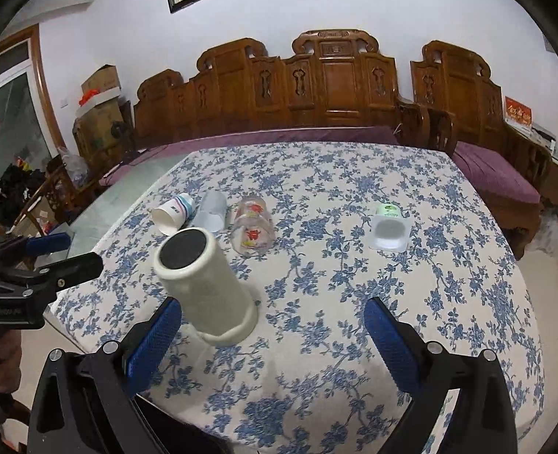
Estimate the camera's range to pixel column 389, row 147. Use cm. About 65.6 cm from the camera.
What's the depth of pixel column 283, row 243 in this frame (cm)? I'd say 38.1 cm.
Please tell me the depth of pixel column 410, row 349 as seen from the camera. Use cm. 6.6 cm.
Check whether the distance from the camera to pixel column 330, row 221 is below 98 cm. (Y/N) Y
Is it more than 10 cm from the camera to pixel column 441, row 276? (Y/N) Y
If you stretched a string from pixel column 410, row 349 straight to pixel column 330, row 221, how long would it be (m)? Estimated: 0.350 m.
